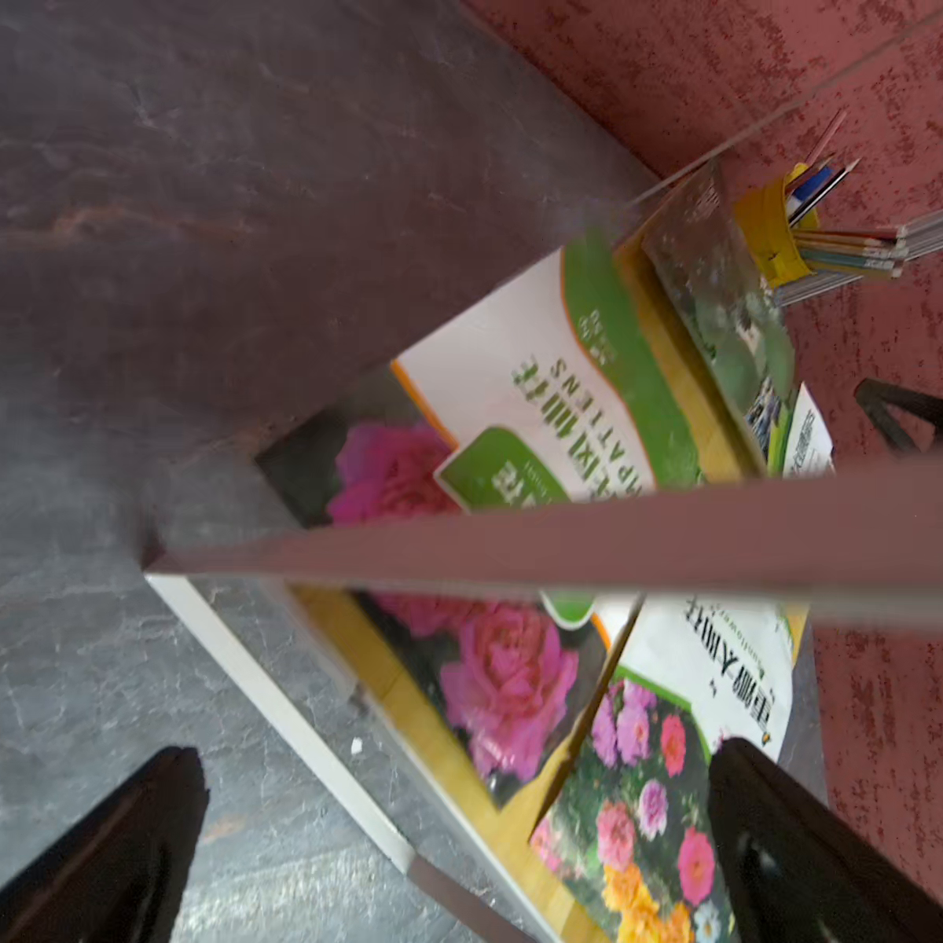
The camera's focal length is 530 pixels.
Prompt: You're looking through the wrist camera. How would you move to aim straight at the mixed-flower bag @ (645, 799)? Answer in a sentence.
Response: Shift it 5.8 cm to the right and 6.7 cm down.

Prompt: How far must the end effector move forward until its tips are level with the pink-rose bag @ (482, 654)? Tell me briefly.
Response: The pink-rose bag @ (482, 654): 3.5 cm.

Prompt: How far away along the pointing direction is the mixed-flower bag @ (645, 799) from the gripper fingertips? Answer in a sentence.
Response: It's 3.8 cm.

Prompt: Estimate how far the pink-rose bag @ (482, 654) sits to the left or right of the gripper tips. Tell me briefly.
Response: Close to 0.7 cm to the right.

